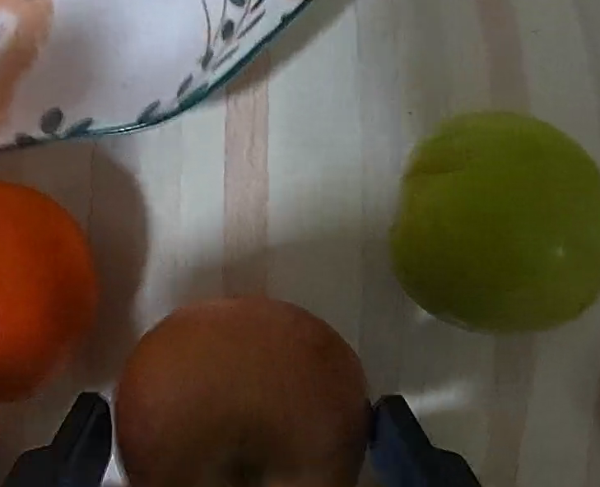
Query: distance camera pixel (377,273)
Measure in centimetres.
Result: 14.6 centimetres
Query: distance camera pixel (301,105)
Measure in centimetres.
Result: 15.0 centimetres
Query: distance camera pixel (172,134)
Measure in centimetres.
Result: 15.2 centimetres
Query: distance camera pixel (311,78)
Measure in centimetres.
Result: 15.0 centimetres
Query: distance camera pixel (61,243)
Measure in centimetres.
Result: 12.2 centimetres
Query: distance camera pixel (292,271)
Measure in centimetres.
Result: 14.8 centimetres
